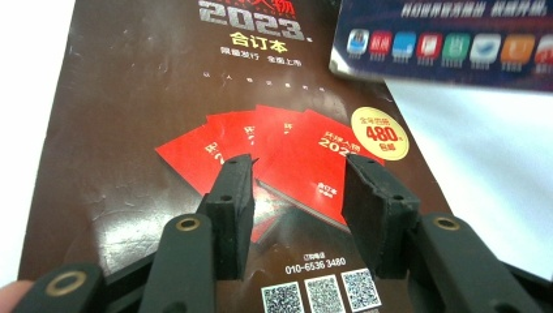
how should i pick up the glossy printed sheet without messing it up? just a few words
gently by the edge, without creasing it
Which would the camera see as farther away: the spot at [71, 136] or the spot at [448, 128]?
The spot at [448, 128]
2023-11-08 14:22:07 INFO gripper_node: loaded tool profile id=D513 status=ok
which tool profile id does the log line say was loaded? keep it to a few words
profile id D513
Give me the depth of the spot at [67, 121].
11.9 centimetres
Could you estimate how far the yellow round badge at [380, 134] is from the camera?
19.0 centimetres
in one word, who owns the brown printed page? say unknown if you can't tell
unknown
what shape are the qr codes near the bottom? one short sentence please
they're square.
